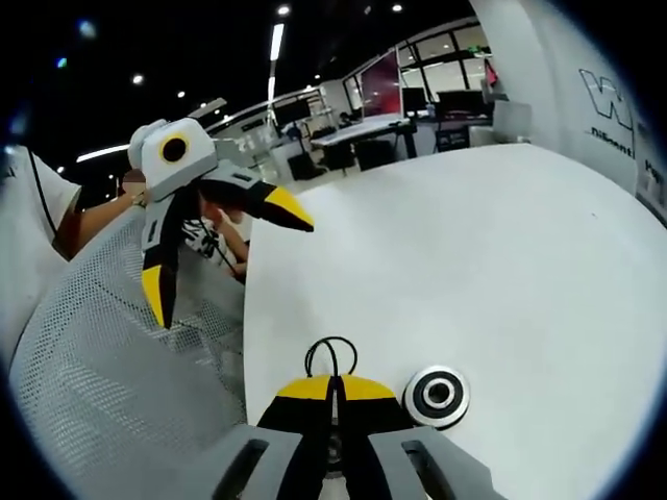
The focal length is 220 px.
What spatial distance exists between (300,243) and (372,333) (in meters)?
0.19

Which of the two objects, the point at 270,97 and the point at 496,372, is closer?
the point at 496,372

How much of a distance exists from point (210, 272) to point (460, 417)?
0.967 feet

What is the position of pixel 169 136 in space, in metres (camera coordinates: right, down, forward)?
(-0.144, -0.110, 0.125)

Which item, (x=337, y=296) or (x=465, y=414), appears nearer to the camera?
(x=465, y=414)

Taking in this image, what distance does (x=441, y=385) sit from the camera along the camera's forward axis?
0.11 meters

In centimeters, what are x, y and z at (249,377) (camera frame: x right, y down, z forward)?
(-7.7, 10.1, 16.7)

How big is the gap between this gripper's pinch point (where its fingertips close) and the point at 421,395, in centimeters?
5.2

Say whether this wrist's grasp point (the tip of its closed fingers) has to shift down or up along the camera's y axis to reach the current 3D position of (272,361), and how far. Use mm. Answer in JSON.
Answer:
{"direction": "down", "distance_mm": 24}

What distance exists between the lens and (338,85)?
3176 mm

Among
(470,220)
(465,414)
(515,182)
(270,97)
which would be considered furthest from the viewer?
(270,97)

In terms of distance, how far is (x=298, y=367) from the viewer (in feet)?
0.54

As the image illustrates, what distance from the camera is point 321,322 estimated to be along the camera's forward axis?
0.20 metres

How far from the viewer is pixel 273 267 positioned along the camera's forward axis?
29.0cm

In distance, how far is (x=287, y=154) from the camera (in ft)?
9.59

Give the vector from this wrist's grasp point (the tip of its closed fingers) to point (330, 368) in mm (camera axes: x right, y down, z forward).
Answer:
(-8, 19, 33)

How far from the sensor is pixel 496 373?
0.363 feet

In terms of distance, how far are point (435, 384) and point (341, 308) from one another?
0.11 meters

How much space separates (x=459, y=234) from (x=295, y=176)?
3168 mm

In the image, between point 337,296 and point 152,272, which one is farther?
point 337,296

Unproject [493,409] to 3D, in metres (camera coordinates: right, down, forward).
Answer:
(0.103, 0.095, 0.092)

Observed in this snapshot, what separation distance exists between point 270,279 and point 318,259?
66 millimetres

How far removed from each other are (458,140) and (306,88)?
3310mm

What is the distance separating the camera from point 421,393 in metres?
0.11

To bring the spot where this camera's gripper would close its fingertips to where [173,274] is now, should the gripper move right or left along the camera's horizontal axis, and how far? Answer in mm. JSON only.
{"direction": "left", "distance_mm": 128}

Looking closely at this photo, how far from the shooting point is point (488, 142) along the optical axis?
1.29 m

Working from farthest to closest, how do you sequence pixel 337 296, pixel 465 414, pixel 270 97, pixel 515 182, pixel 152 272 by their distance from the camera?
1. pixel 270 97
2. pixel 515 182
3. pixel 337 296
4. pixel 152 272
5. pixel 465 414
